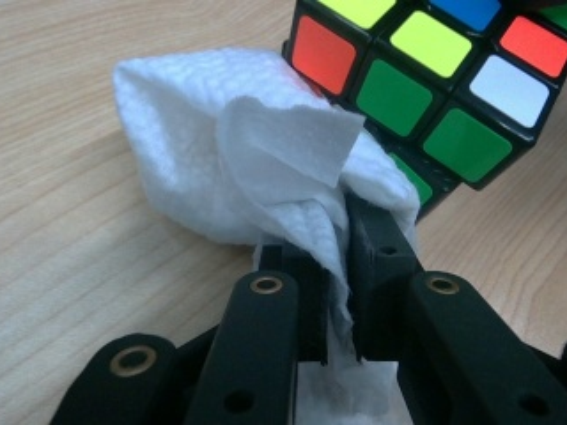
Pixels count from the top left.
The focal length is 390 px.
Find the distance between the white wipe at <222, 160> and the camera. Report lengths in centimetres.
about 7.8 centimetres
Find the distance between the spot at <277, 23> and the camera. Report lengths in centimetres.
about 15.7 centimetres
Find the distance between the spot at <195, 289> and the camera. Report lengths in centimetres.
about 10.6 centimetres
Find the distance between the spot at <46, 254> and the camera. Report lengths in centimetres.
about 10.5 centimetres
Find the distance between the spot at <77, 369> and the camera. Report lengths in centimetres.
about 9.4 centimetres
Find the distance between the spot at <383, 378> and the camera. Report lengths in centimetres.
about 8.4 centimetres
